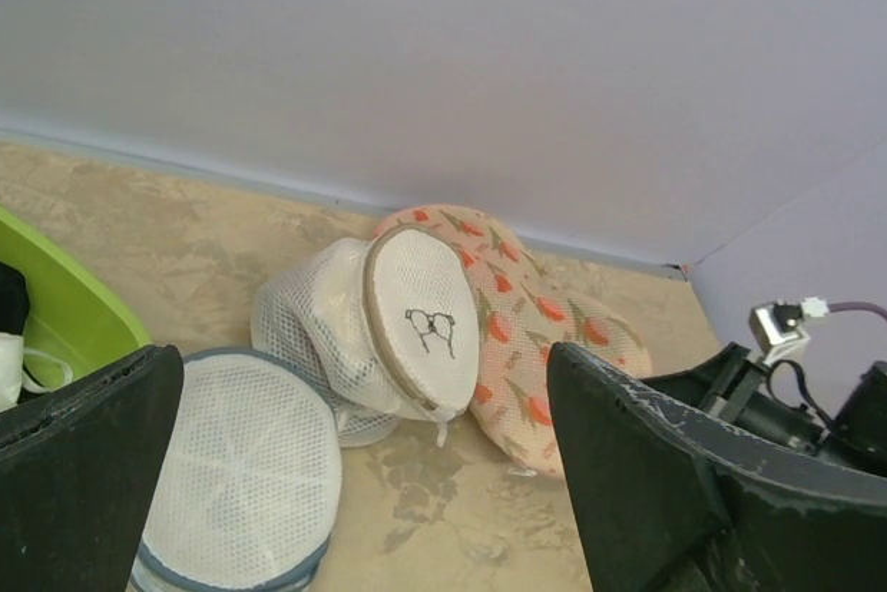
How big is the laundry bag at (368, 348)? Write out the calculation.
Physical span ~ 16.7 cm
Edges: (347, 238), (385, 435)
Span in pixels = sqrt((385 - 347)**2 + (435 - 238)**2) = 201 px
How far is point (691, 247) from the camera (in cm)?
91.0
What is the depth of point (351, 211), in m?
0.667
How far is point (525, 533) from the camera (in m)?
0.542
